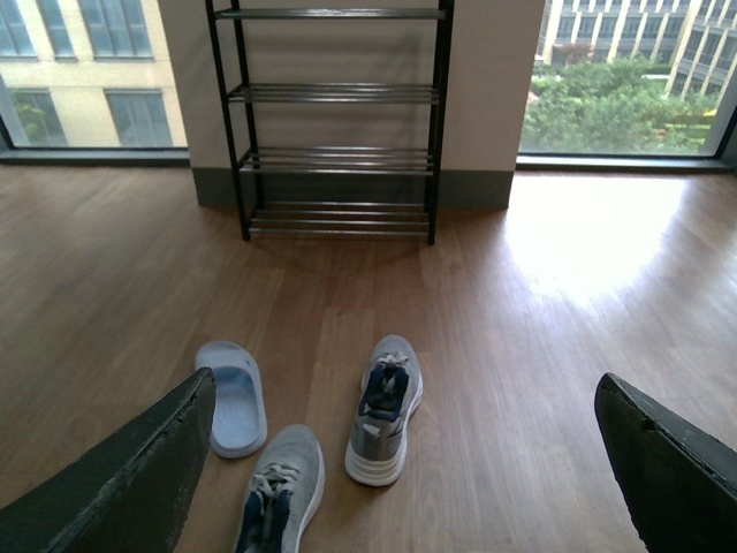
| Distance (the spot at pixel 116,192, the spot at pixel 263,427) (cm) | 116 |
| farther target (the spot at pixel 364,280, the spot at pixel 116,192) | spot at pixel 116,192 |
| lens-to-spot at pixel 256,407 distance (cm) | 70 |
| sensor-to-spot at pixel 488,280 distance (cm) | 104 |
